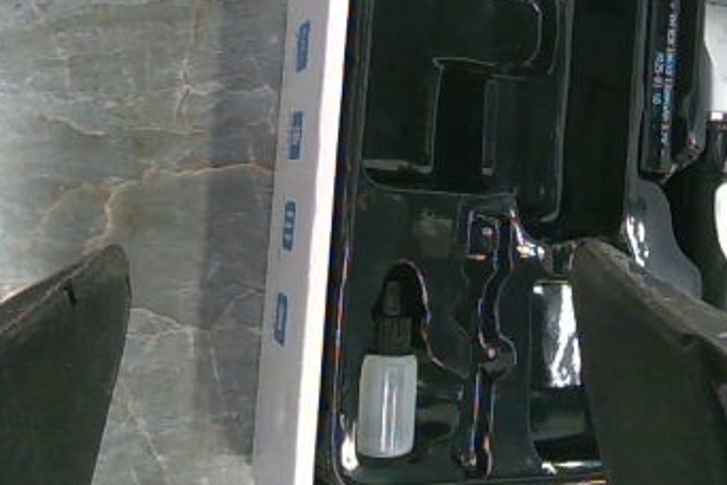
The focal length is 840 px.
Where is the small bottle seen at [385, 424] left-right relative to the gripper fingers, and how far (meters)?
0.010 meters to the right

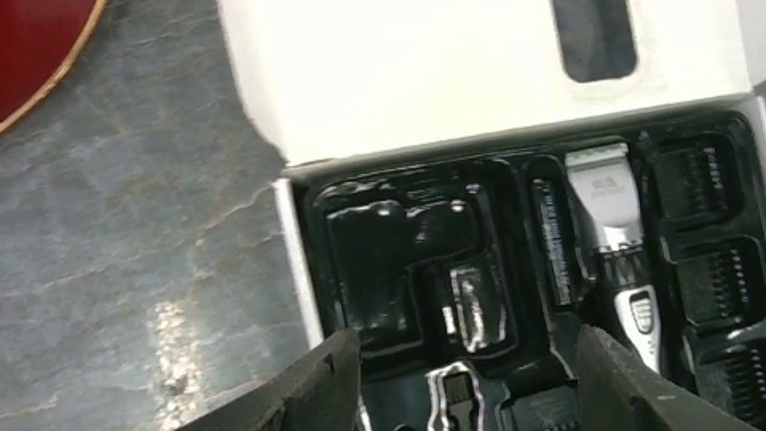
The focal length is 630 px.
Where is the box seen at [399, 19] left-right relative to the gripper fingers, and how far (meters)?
0.033 meters to the left

